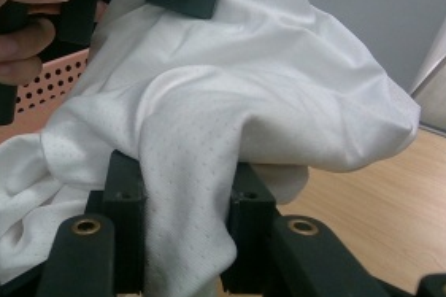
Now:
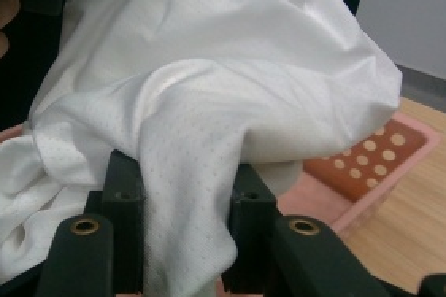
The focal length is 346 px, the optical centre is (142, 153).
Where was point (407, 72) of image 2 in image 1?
hidden
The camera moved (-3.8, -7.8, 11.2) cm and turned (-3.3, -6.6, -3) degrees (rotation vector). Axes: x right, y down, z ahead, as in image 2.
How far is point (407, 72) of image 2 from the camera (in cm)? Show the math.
Match in image 1: hidden, so can't triangulate
Estimated depth ≈ 150.9 cm
